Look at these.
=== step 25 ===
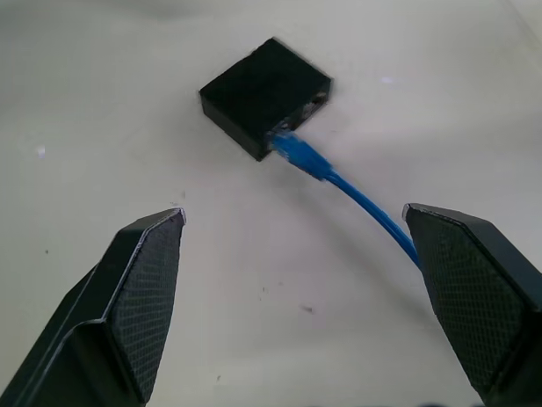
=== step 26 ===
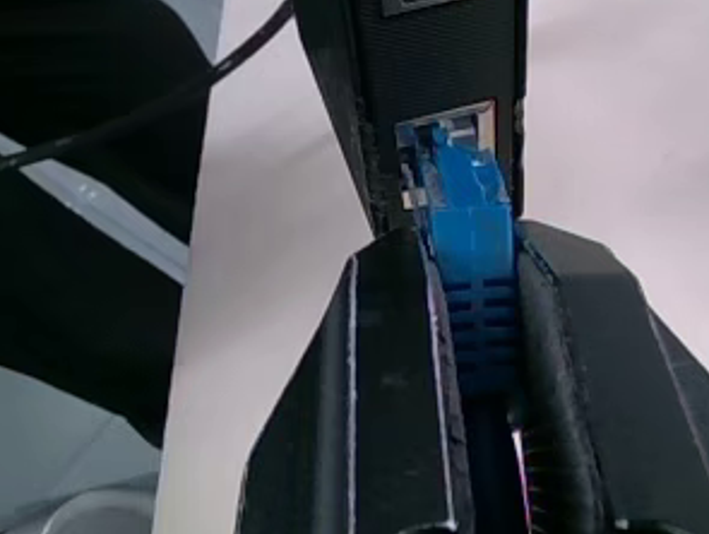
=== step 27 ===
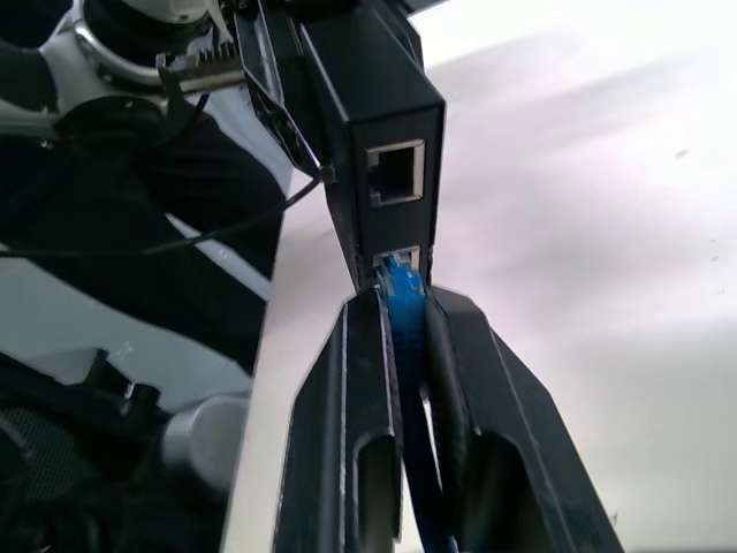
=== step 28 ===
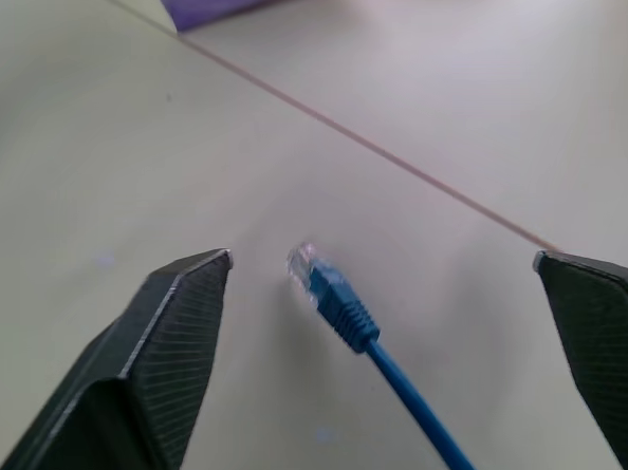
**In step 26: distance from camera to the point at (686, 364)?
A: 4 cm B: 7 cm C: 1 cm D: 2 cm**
B: 7 cm

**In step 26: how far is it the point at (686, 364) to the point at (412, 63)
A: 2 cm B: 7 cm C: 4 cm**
C: 4 cm

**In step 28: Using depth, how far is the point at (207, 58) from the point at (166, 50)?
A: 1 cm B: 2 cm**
B: 2 cm

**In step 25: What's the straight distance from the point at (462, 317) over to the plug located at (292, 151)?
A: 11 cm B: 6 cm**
A: 11 cm

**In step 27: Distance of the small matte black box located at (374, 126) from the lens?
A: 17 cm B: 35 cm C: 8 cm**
C: 8 cm

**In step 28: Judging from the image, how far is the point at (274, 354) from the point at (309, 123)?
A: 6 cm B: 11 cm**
B: 11 cm

